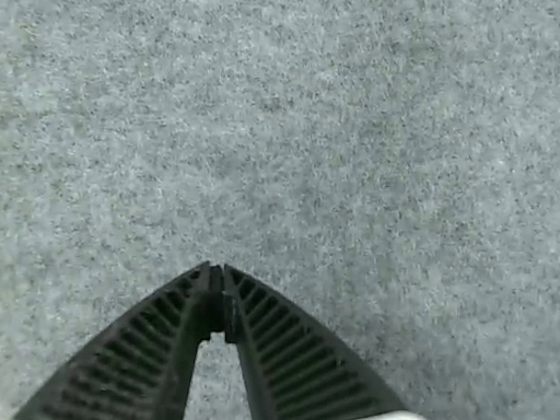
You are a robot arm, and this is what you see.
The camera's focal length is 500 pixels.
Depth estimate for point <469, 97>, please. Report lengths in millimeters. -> Estimated at 204 millimeters.
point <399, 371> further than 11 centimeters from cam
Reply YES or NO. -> YES.
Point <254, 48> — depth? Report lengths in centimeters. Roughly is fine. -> It's about 20 centimeters away.
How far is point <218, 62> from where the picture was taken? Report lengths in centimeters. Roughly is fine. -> Maybe 19 centimeters.
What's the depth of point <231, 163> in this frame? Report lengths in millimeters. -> I'd estimate 184 millimeters.
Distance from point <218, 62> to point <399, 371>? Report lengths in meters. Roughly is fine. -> About 0.13 meters.
